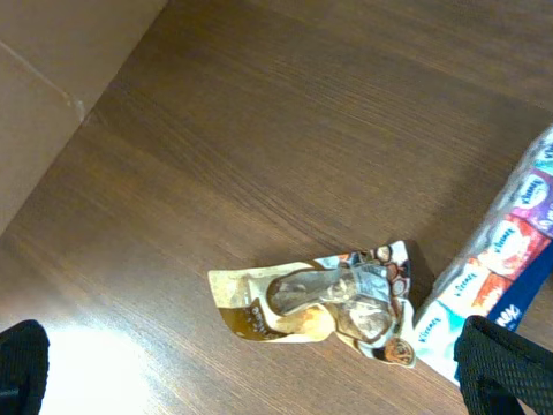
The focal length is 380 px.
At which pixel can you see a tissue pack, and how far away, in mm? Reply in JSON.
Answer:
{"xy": [529, 248], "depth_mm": 347}

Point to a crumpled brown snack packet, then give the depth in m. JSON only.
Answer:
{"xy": [320, 302], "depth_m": 0.376}

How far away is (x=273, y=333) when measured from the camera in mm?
379

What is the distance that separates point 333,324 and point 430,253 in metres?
0.144

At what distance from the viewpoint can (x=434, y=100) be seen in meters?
0.473

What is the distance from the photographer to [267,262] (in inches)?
17.82

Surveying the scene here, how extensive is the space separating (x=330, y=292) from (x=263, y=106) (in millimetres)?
272

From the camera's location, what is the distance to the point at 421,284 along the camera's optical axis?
41.3 centimetres

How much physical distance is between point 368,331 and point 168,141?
36.5 centimetres

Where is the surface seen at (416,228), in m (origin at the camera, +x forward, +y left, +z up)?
(0.431, -0.160, -0.024)

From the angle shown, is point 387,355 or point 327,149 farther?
point 327,149

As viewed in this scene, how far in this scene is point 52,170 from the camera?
0.557 m

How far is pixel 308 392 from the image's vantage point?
0.402m

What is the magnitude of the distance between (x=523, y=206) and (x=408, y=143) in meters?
0.150

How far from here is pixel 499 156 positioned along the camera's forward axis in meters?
0.437

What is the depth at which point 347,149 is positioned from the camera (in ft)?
1.561

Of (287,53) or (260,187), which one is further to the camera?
(287,53)

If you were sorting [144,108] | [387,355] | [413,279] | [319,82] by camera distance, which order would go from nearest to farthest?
[387,355], [413,279], [319,82], [144,108]

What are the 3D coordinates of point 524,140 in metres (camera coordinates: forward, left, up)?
(0.437, -0.288, 0.078)
